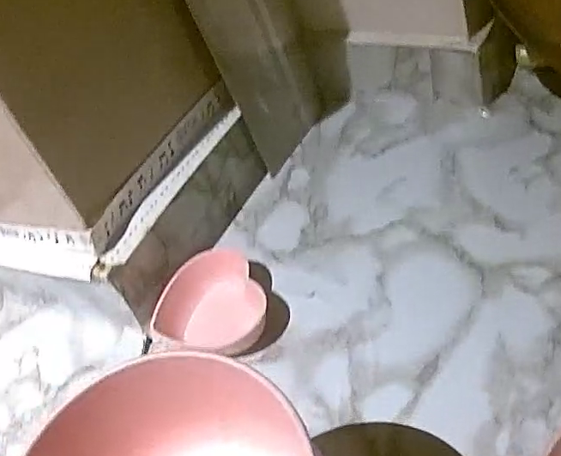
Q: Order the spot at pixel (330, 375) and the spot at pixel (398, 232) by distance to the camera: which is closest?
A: the spot at pixel (330, 375)
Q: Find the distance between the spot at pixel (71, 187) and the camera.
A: 34.9 centimeters
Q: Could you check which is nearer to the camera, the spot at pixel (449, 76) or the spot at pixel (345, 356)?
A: the spot at pixel (345, 356)
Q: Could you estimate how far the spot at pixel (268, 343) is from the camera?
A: 36.0 centimeters
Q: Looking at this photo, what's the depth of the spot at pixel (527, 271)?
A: 34.3 centimeters
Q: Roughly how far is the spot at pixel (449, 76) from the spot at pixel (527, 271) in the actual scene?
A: 17.4 centimeters
